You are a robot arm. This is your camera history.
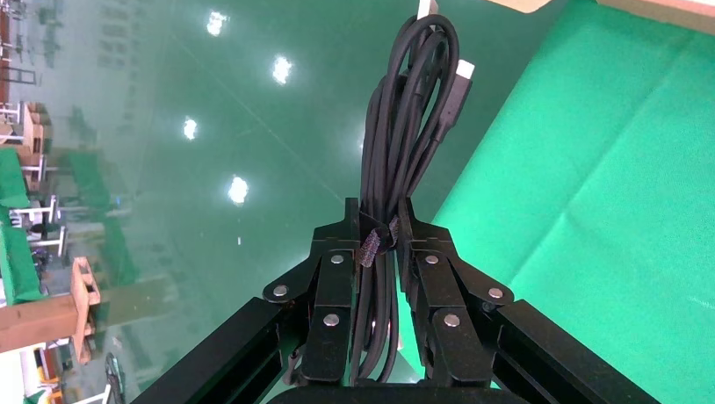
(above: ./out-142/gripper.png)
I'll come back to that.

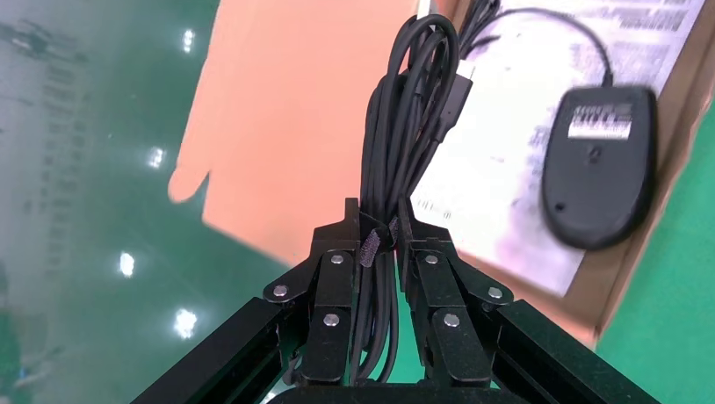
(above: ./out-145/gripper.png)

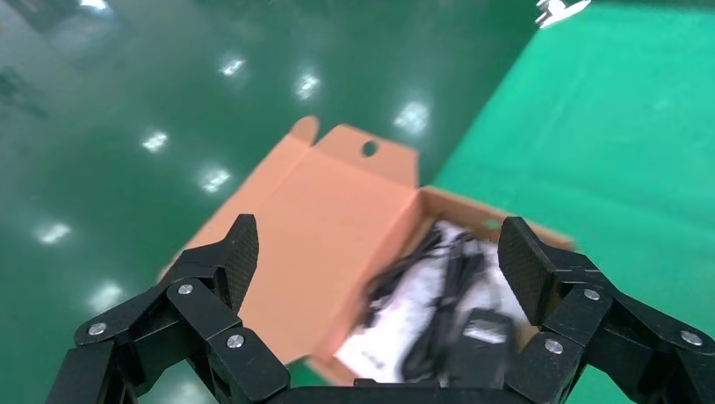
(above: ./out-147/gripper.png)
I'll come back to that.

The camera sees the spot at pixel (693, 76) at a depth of 49 cm.
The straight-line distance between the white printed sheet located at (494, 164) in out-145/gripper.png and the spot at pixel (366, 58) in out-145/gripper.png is 14 cm.
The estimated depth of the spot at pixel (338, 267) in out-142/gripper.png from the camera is 12 cm.
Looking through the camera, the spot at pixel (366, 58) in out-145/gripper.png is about 32 cm away.
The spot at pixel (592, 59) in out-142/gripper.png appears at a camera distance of 36 cm.
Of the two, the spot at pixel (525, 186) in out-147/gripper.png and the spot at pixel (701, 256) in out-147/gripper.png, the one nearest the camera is the spot at pixel (701, 256) in out-147/gripper.png.
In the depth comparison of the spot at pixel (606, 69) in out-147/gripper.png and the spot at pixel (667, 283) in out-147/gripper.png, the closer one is the spot at pixel (667, 283) in out-147/gripper.png.
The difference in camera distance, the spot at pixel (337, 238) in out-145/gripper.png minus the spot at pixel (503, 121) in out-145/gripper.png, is -14 cm.
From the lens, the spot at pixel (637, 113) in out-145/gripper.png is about 22 cm away.
